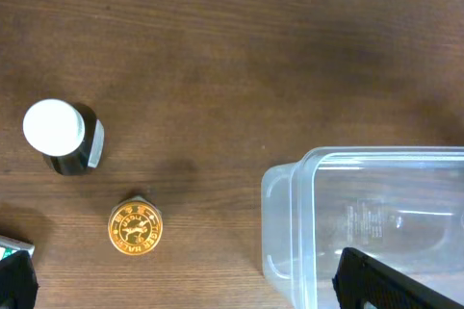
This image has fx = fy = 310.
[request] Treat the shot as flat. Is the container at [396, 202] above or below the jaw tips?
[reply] Above
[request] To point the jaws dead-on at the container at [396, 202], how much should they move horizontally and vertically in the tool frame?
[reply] Right: 0.218 m and down: 0.114 m
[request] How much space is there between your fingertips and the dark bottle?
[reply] About 0.111 m
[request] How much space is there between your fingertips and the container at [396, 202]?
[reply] About 0.317 m
